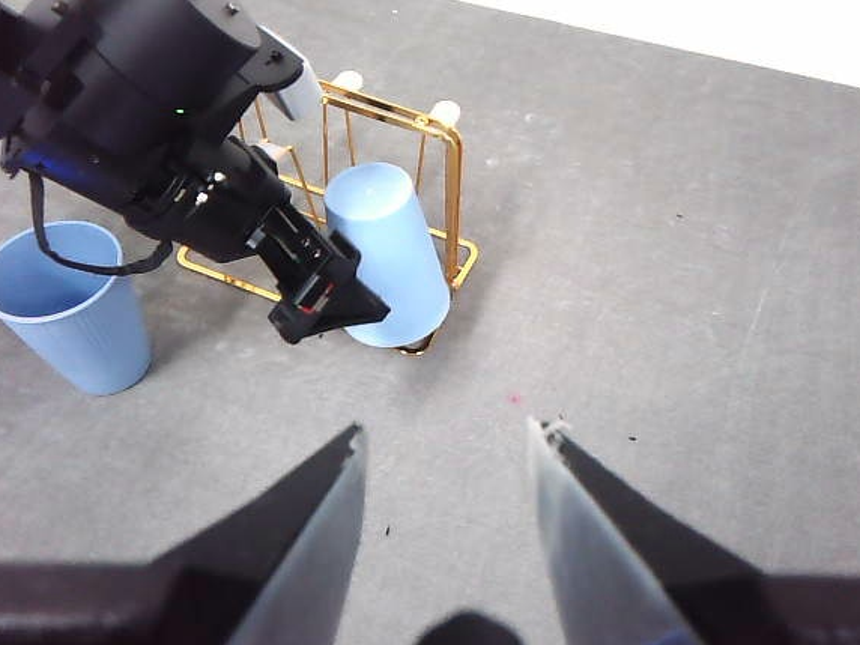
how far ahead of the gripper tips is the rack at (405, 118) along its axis 324 mm
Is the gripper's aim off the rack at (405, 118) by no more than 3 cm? nope
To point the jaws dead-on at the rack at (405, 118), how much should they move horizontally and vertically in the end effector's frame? left 33 mm, up 31 mm
